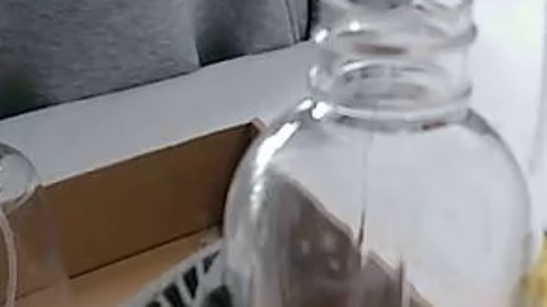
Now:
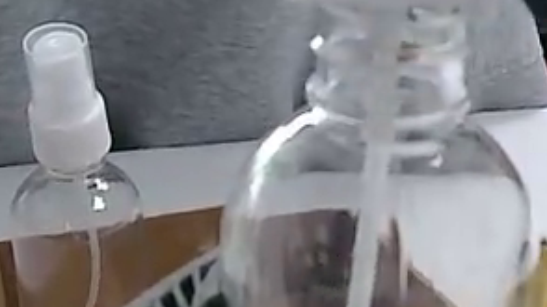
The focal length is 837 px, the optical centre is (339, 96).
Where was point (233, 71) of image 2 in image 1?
[127, 19]
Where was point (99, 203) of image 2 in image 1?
out of view
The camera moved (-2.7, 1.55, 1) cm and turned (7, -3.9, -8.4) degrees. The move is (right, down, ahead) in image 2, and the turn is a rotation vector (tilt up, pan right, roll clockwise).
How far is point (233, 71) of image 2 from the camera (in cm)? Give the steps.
Same point in image 1: (127, 19)
Lens distortion: small
Without the rotation = (127, 19) rotated by (-7, 3.9, 8.4) degrees = (193, 96)
Parallax in x = 193 - 233 = -40 px
Pixels from centre = 193 - 339 = -146 px
Depth = (focal length * move right - pixels from centre * move ahead) / parallax = (837 * (-2.7) - (-146) * 1) / (-40) = (-2259.9 - (-146)) / (-40) = -2113.9 / (-40) = 52.8 cm
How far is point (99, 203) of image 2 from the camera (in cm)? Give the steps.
Same point in image 1: out of view, so can't triangulate
Depth ~ 31.5 cm
